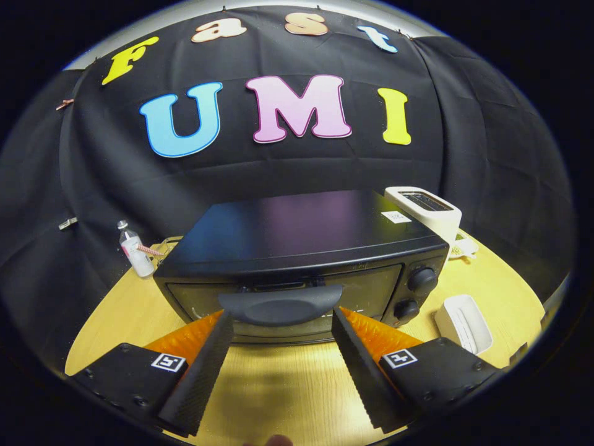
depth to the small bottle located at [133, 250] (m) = 0.41
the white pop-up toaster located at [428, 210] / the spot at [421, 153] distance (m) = 0.64
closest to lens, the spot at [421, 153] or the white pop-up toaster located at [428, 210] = white pop-up toaster located at [428, 210]
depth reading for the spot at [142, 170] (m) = 0.57
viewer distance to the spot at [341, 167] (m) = 0.74
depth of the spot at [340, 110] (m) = 0.65
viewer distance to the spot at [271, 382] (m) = 0.19
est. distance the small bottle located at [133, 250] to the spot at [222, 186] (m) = 0.39
